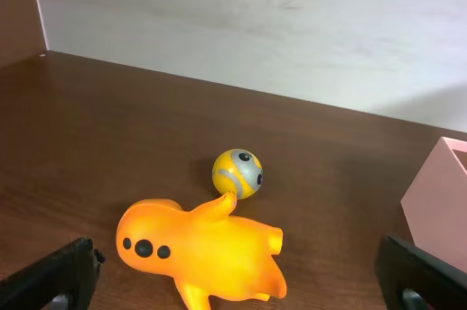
Q: Estimate depth: the ball at (237, 169). Measure in inches. Digits only.
A: 12.1
Q: Width of the ball at (237, 169) please. Measure in inches. Digits only.
A: 2.1
Q: Can you tell how far the smooth orange animal at (207, 247) is from the camera, in inches? Digits only.
A: 8.4
